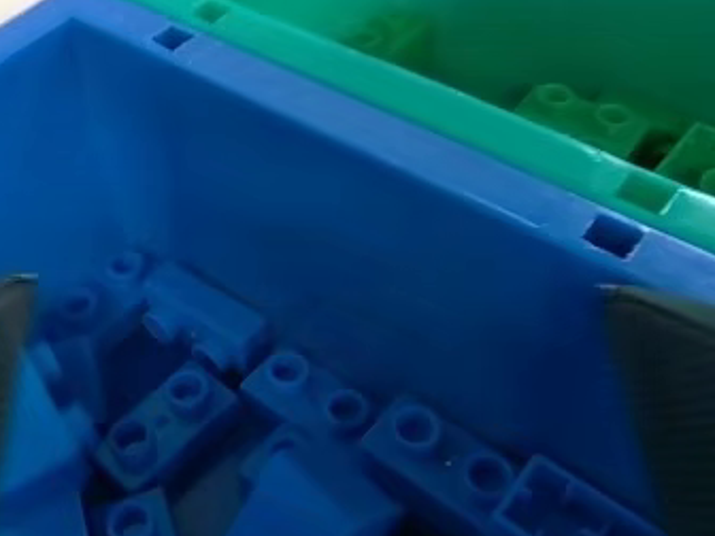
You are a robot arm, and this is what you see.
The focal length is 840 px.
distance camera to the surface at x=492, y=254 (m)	0.134
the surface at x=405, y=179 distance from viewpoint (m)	0.136
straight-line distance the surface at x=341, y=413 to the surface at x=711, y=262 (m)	0.084
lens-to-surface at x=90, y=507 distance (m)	0.168
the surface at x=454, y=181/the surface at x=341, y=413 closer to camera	surface at x=454, y=181
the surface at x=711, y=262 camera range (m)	0.118
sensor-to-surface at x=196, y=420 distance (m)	0.179
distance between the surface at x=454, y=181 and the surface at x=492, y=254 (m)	0.013
